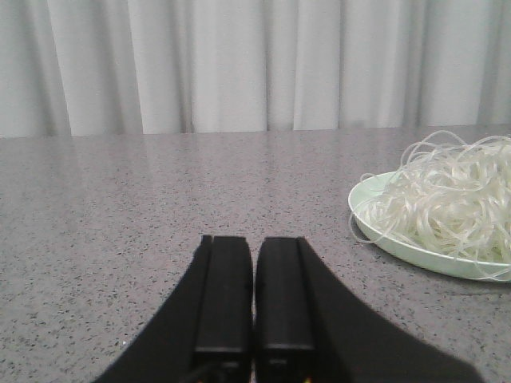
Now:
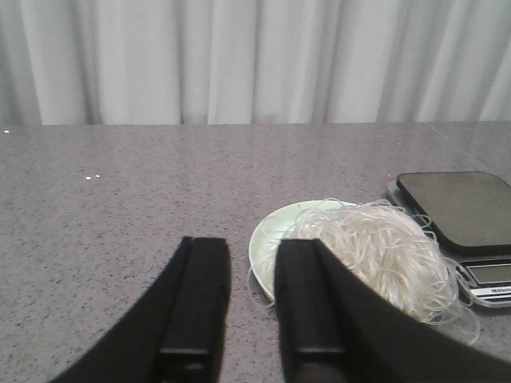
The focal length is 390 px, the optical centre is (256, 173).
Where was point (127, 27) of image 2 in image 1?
[221, 38]
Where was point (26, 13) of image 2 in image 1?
[136, 31]
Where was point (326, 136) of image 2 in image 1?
[421, 134]
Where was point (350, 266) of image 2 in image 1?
[474, 197]
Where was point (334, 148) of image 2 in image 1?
[432, 141]
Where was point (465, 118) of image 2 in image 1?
out of view
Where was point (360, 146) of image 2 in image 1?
[462, 140]
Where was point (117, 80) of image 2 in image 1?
[210, 90]
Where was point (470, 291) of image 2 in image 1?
out of view
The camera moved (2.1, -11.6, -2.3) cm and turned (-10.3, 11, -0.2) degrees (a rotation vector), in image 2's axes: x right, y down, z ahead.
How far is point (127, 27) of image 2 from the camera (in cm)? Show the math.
In image 1: (221, 38)
Lens distortion: small
With the camera's turn undone = (221, 38) rotated by (10.3, -11, 0.2) degrees = (137, -54)
Parallax in y = -54 - 27 = -81 px
Pixels from centre = -54 - 173 = -227 px
Depth = (focal length * move down - pixels from centre * move ahead) / parallax = (390 * (-11.6) - (-227) * (-2.3)) / (-81) = (-4524 - 522.1) / (-81) = -5046.1 / (-81) = 62.3 cm
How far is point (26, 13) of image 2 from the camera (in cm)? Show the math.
In image 1: (136, 31)
Lens distortion: small
With the camera's turn undone = (136, 31) rotated by (10.3, -11, 0.2) degrees = (32, -73)
Parallax in y = -73 - 13 = -86 px
Pixels from centre = -73 - 173 = -246 px
Depth = (focal length * move down - pixels from centre * move ahead) / parallax = (390 * (-11.6) - (-246) * (-2.3)) / (-86) = (-4524 - 565.8) / (-86) = -5089.8 / (-86) = 59.2 cm
